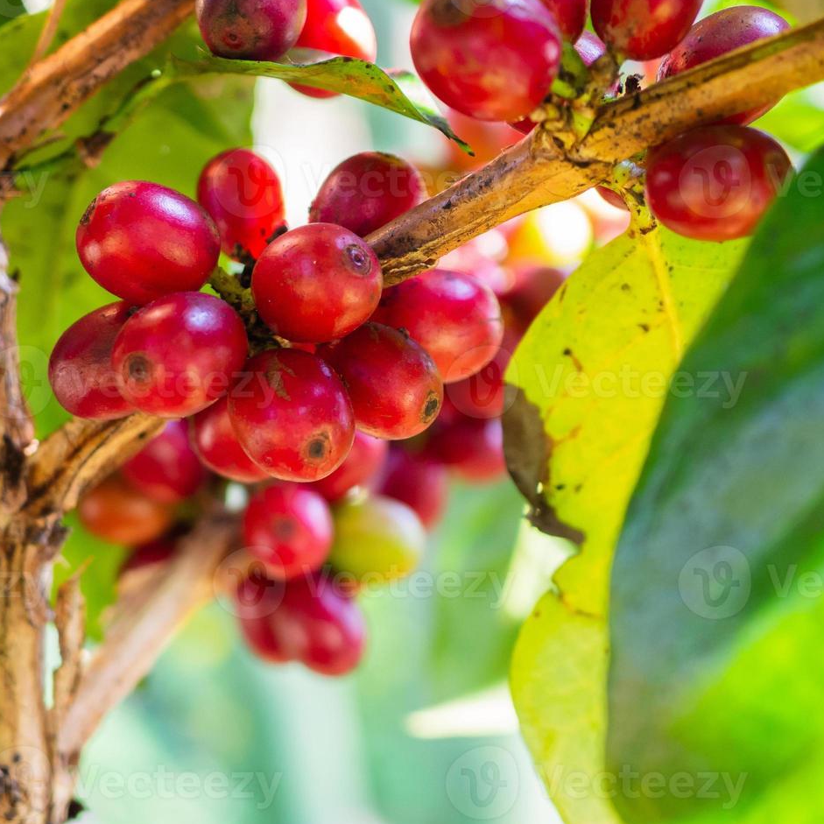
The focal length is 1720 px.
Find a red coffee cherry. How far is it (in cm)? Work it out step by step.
Position in the image: (147, 242)
Opposite edges: (77, 229), (219, 254)
Size in the image = √((219 - 77)² + (254 - 229)²) = 144 px
True size ≈ 1.5 cm
Depth = focal length · true size / size in the image = 1720 · 1.5 / 144 = 17.9 cm
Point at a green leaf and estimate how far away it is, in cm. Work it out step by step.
Position in the image: (340, 81)
Opposite edges: (175, 60), (466, 143)
Size in the image = √((466 - 175)² + (143 - 60)²) = 303 px
True size ≈ 3.3 cm
Depth = focal length · true size / size in the image = 1720 · 3.3 / 303 = 18.7 cm
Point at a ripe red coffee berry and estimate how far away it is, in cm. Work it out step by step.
Position in the image: (715, 181)
Opposite edges: (646, 199), (792, 162)
Size in the image = √((792 - 646)² + (199 - 162)²) = 151 px
True size ≈ 1.5 cm
Depth = focal length · true size / size in the image = 1720 · 1.5 / 151 = 17.1 cm
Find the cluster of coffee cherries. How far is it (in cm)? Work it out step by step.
Position in the image: (280, 381)
Opposite edges: (157, 184), (384, 578)
Size in the image = √((384 - 157)² + (578 - 184)²) = 455 px
True size ≈ 5.1 cm
Depth = focal length · true size / size in the image = 1720 · 5.1 / 455 = 19.3 cm
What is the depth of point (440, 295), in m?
0.196
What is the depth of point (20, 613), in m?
0.214
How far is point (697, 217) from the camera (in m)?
0.170
